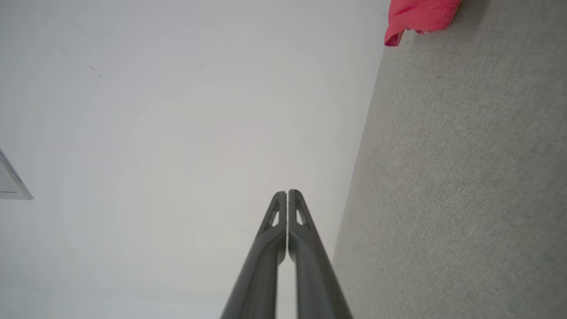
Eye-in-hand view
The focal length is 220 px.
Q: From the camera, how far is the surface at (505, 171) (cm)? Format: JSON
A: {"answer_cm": 13.5}
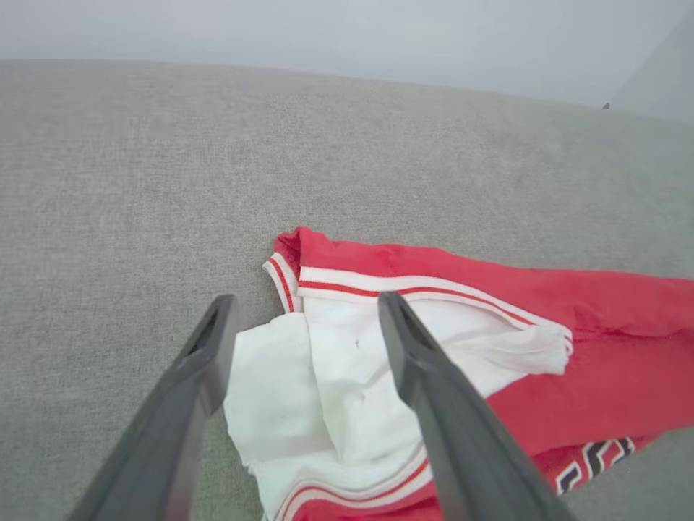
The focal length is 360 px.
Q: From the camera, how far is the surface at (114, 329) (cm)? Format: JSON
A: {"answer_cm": 18.0}
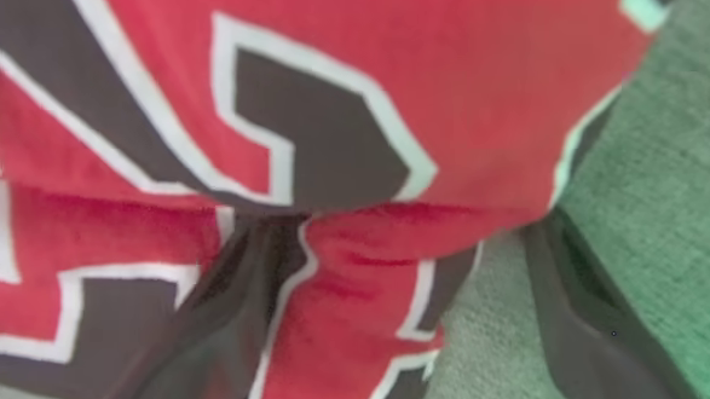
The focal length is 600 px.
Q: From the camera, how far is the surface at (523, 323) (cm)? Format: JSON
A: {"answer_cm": 9.5}
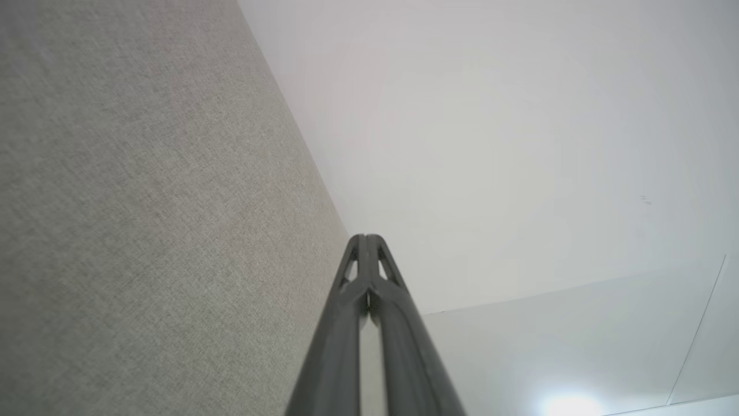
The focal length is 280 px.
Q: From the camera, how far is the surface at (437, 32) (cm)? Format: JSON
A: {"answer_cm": 46.9}
